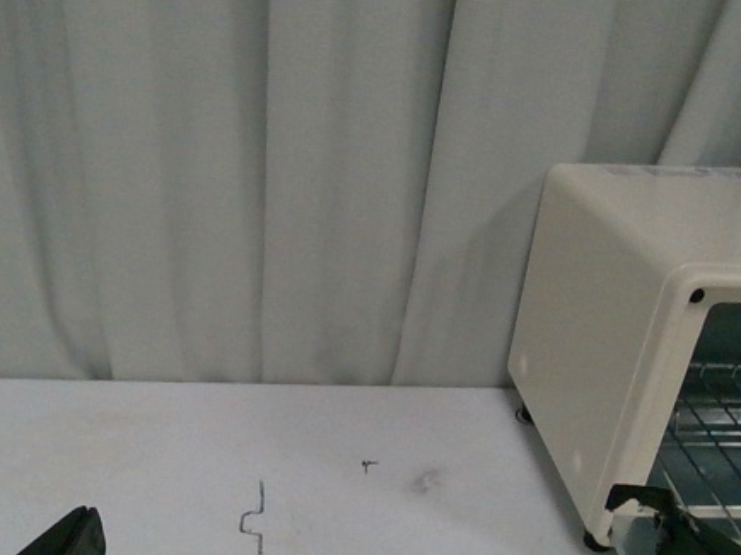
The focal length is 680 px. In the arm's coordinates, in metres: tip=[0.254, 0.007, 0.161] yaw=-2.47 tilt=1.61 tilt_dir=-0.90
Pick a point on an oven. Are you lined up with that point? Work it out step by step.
Oven: pixel (613, 323)
Spot straight below the gripper: below the picture
Gap right in the picture ≈ 0.171 m
Gap up in the picture ≈ 0.269 m
Picture right, in the arm's axes = (cos(yaw), sin(yaw)) = (cos(-2.47), sin(-2.47)) = (-0.783, -0.622)
Picture up, in the arm's axes = (-sin(yaw), cos(yaw)) = (0.622, -0.783)
Move = gap right · picture right + gap up · picture up = 0.171 · (-0.783, -0.622) + 0.269 · (0.622, -0.783) = (0.033, -0.317) m
Goal = tip + move = (0.254, 0.007) + (0.033, -0.317) = (0.287, -0.310) m
Length of the move = √(0.033² + (-0.317)²) = 0.319 m
Lined up (within 0.02 m)? 0.319 ≥ 0.02, so no
